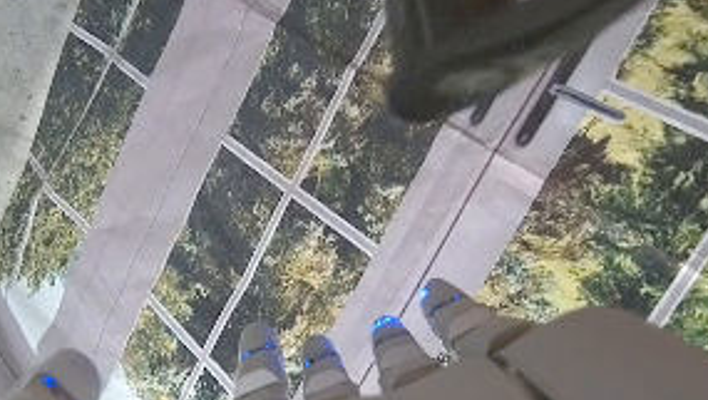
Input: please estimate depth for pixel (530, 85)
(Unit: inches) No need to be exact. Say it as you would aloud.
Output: Nineteen inches
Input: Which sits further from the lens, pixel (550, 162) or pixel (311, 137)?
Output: Pixel (311, 137)
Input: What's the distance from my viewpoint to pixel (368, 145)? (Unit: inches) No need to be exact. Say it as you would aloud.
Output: Twenty-two inches
